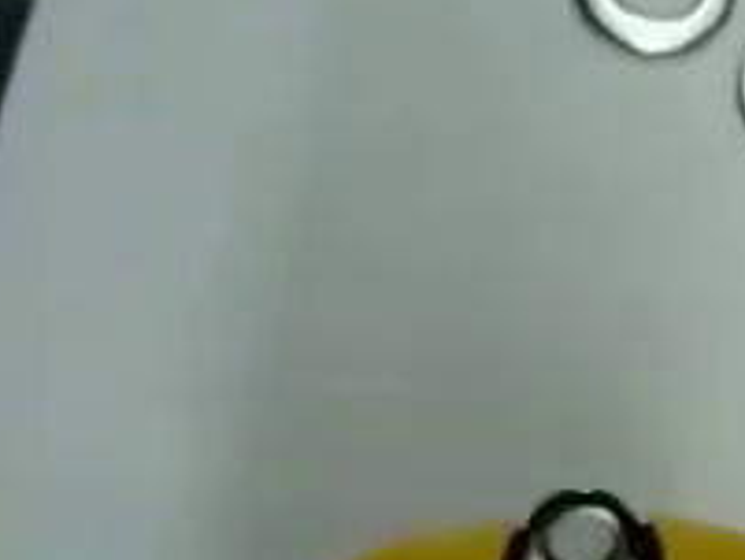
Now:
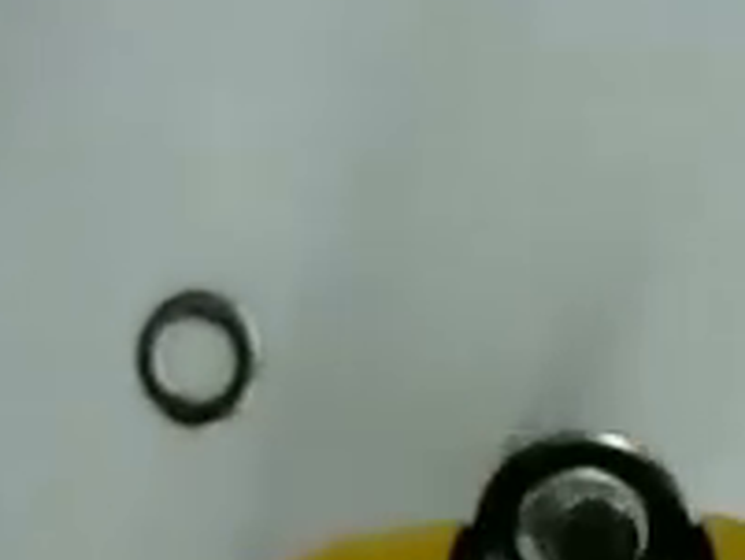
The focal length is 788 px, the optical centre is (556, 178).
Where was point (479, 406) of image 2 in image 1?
out of view
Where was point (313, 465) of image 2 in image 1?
out of view
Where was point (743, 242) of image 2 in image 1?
out of view
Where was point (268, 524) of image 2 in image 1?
out of view
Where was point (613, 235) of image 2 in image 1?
out of view
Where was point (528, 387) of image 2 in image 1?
out of view
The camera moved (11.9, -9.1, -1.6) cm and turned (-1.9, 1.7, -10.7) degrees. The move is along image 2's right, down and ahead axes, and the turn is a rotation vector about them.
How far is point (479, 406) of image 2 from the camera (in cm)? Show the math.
Same point in image 1: out of view, so can't triangulate
Depth by eye ~ 18.8 cm
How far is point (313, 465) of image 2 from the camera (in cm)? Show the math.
Same point in image 1: out of view, so can't triangulate
Depth by eye ~ 18.0 cm
